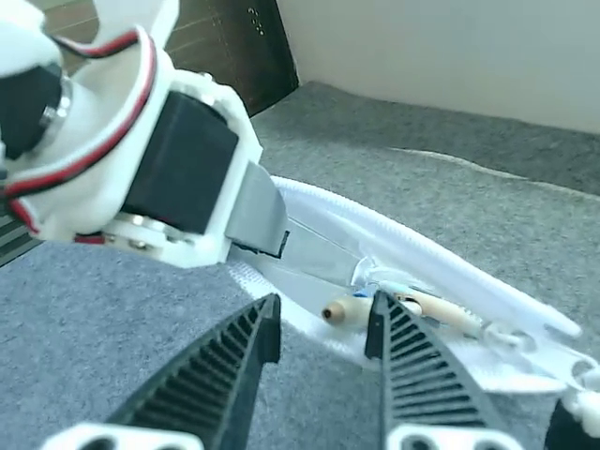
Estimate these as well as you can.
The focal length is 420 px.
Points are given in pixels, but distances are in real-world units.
how far away is the point at (19, 331) from the point at (473, 395) 17.5 inches
Camera distance of the pale wall at (449, 48)? 19.1 inches
What's the depth to the point at (483, 149)? 16.6 inches
Find the distance between the point at (19, 331) and the camera. 15.8 inches
How far does the camera sit from the point at (374, 427)? 9.9 inches
How much distance lies between the pale wall at (449, 48) and the point at (483, 149), point to point? 5.6 inches
From the camera, how far is the point at (350, 125)? 21.0 inches
Tell me if the point at (324, 85) is nearer to the camera than 10 inches. (yes/no) no
